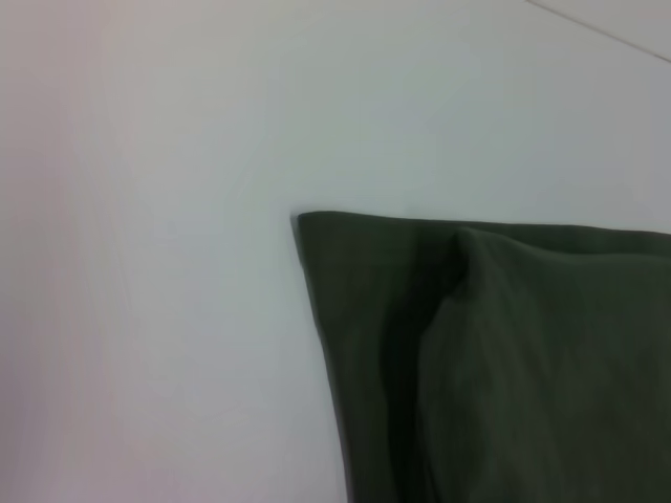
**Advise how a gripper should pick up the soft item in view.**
Pinch a raised fold gently and lift.

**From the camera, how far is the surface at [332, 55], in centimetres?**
roughly 26.0 cm

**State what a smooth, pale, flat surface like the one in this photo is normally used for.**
It is normally used for resting or working on things.

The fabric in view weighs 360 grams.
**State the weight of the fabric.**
The fabric weighs 360 grams.

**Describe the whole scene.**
A dark green piece of fabric lies on a plain, pale surface, filling the lower right of the view. Part of it is folded or layered over itself, and a thin line crosses the upper right corner. The rest of the surface is empty.

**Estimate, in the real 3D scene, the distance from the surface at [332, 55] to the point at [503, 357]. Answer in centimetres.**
roughly 13.6 cm

